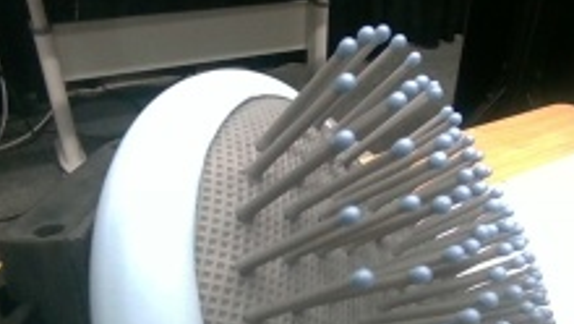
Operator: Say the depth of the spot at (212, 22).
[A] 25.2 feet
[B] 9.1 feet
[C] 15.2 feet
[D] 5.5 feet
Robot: [D] 5.5 feet
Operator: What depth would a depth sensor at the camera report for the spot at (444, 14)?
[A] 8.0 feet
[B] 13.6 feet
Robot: [A] 8.0 feet
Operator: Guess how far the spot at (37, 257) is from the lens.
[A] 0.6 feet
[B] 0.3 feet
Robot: [B] 0.3 feet
